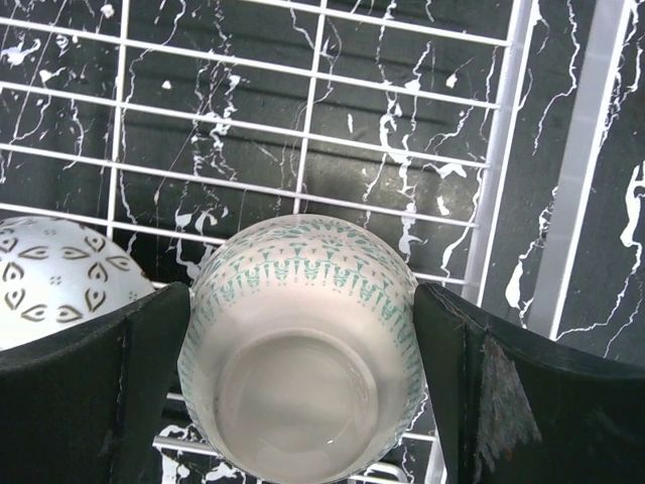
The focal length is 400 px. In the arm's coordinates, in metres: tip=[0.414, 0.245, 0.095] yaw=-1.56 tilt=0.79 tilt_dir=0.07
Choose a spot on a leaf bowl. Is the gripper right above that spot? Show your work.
Leaf bowl: at (50, 273)
Spot straight below the gripper: (301, 290)
Gap right in the picture ~ -0.096 m
Gap up in the picture ~ 0.006 m
Picture right, in the arm's axes = (cos(yaw), sin(yaw)) = (cos(-1.56), sin(-1.56)) = (0.011, -1.000)
Picture up, in the arm's axes = (-sin(yaw), cos(yaw)) = (1.000, 0.011)
Move = gap right * picture right + gap up * picture up = -0.096 * (0.011, -1.000) + 0.006 * (1.000, 0.011) = (0.005, 0.096) m
New position = tip + move = (0.414, 0.245) + (0.005, 0.096) = (0.419, 0.341) m
Length of the move = sqrt(0.005**2 + 0.096**2) = 0.096 m
Lined up (within 0.02 m)? 0.096 >= 0.02, so no
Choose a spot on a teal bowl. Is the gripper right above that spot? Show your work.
Teal bowl: at (303, 334)
Spot straight below the gripper: (301, 290)
Gap right in the picture ~ 0.002 m
Gap up in the picture ~ -0.010 m
Picture right, in the arm's axes = (cos(yaw), sin(yaw)) = (cos(-1.56), sin(-1.56)) = (0.011, -1.000)
Picture up, in the arm's axes = (-sin(yaw), cos(yaw)) = (1.000, 0.011)
Move = gap right * picture right + gap up * picture up = 0.002 * (0.011, -1.000) + (-0.010) * (1.000, 0.011) = (-0.010, -0.002) m
New position = tip + move = (0.414, 0.245) + (-0.010, -0.002) = (0.404, 0.243) m
Length of the move = sqrt((-0.010)**2 + (-0.002)**2) = 0.010 m
Lined up (within 0.02 m)? 0.010 < 0.02, so yes
